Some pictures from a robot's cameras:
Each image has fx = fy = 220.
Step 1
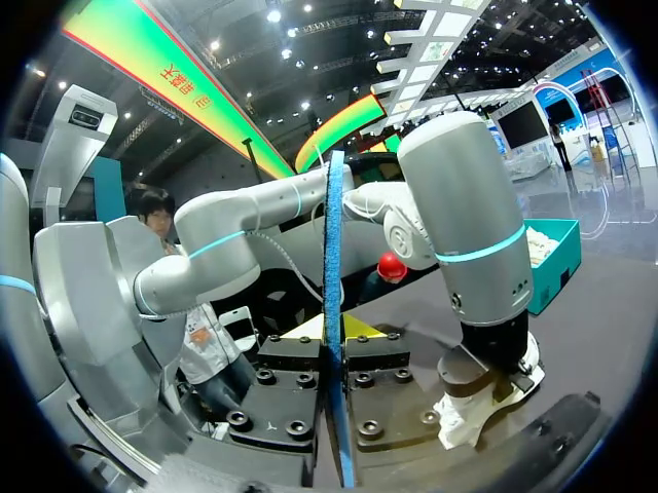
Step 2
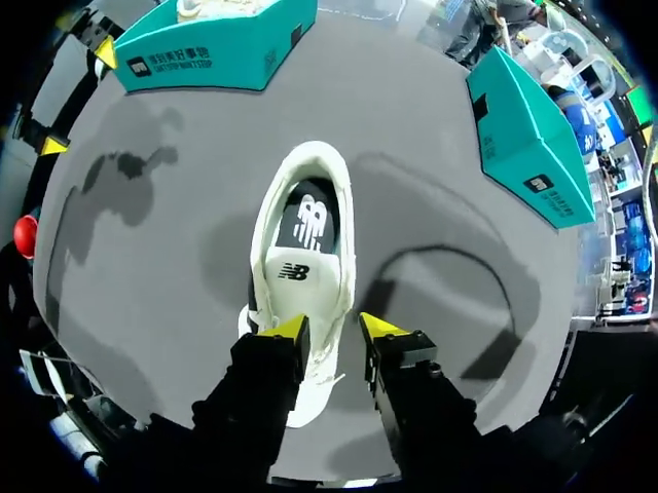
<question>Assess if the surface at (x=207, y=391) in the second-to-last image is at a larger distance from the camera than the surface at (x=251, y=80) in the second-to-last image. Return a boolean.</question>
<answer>False</answer>
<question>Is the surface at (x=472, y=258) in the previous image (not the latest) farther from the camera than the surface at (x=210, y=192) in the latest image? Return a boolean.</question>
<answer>False</answer>
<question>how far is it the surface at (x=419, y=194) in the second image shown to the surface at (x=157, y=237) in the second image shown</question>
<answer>36.5 cm.</answer>
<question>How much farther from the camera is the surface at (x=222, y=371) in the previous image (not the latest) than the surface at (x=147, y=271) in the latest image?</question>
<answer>62.6 cm.</answer>
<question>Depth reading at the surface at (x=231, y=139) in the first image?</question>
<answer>527.5 cm.</answer>
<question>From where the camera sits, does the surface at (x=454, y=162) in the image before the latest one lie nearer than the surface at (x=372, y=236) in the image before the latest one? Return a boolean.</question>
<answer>True</answer>
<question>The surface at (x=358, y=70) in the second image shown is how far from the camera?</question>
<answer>30.7 cm.</answer>
